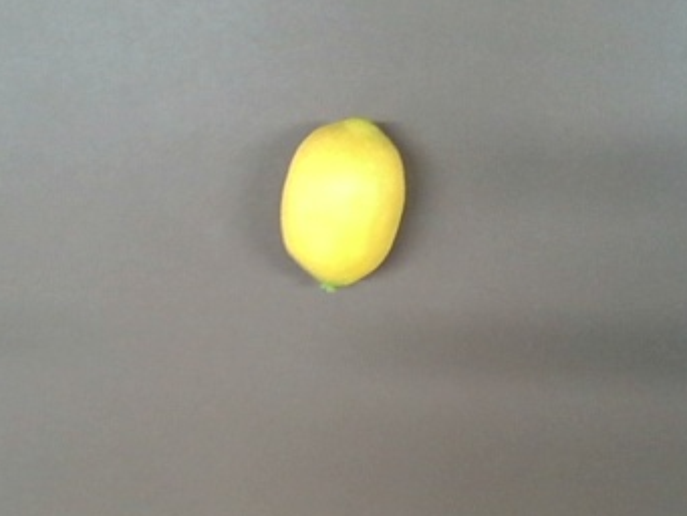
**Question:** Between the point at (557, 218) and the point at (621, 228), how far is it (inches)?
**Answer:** 1.4

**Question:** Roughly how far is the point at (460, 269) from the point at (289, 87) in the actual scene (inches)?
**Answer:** 5.4

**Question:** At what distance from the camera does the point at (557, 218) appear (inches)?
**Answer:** 17.3

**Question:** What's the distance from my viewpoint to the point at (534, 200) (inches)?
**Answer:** 17.3

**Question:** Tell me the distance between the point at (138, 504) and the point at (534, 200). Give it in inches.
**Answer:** 12.1

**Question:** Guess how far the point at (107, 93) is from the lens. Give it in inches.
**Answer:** 17.2

